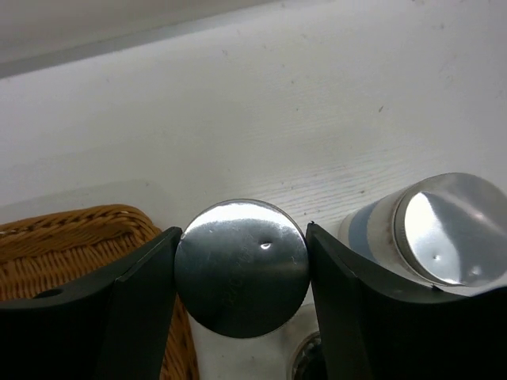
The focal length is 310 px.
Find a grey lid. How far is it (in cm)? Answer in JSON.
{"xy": [451, 215], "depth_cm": 15.5}
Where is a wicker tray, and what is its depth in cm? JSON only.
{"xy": [51, 249], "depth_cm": 29.6}
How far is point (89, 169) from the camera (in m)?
0.328
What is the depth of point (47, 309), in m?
0.053
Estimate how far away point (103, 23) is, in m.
0.346
